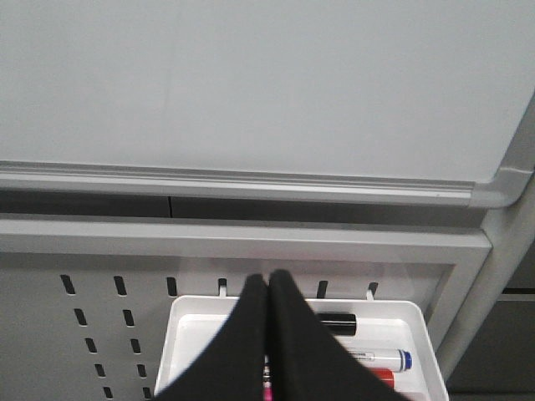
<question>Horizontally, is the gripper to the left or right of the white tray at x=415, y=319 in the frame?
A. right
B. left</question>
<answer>B.</answer>
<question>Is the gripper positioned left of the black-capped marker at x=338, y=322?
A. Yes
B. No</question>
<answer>A.</answer>
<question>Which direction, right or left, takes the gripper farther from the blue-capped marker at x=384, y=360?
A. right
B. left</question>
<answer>B.</answer>
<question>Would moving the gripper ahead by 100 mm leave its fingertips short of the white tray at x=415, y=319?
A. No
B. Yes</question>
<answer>B.</answer>
